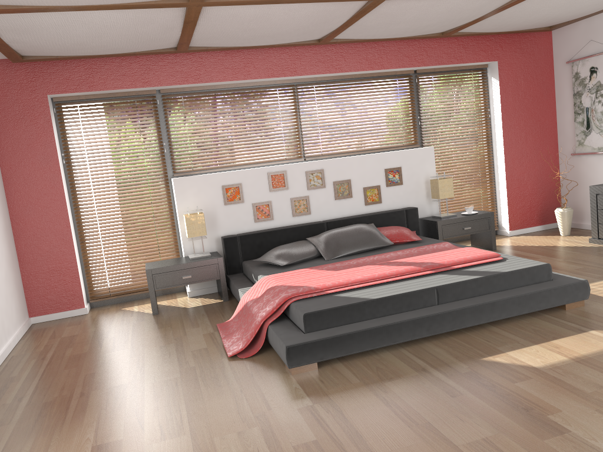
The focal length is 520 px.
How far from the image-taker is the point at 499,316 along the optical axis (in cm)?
341

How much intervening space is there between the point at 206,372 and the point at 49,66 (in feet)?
10.9

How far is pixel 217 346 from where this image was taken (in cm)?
370

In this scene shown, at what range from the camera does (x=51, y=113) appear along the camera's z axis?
16.1 ft

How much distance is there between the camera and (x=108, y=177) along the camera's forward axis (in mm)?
5195

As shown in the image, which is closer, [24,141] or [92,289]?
[24,141]

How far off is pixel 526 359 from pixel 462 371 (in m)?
0.38

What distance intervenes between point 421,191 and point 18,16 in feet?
13.7

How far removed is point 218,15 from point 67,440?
2.98 metres

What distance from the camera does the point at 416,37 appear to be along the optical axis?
5.55 metres

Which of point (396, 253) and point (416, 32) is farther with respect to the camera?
point (416, 32)

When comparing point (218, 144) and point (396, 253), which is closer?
point (396, 253)

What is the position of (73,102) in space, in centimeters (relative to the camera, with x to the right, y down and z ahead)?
(-221, -120, 507)

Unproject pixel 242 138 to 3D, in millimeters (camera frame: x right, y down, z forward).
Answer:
(-622, -935, 5543)

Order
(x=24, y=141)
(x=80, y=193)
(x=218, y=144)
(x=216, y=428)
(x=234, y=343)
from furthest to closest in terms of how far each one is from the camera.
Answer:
(x=218, y=144)
(x=80, y=193)
(x=24, y=141)
(x=234, y=343)
(x=216, y=428)

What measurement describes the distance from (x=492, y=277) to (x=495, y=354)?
0.69 metres

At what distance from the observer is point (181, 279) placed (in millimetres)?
4796

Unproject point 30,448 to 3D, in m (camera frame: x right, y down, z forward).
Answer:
(-1.33, 1.09, 2.56)

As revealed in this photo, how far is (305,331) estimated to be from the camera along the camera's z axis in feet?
10.5

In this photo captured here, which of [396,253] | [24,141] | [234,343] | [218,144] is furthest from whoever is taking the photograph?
[218,144]

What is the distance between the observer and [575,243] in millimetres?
5572

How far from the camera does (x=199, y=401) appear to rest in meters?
2.86

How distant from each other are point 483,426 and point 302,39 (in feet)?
12.8
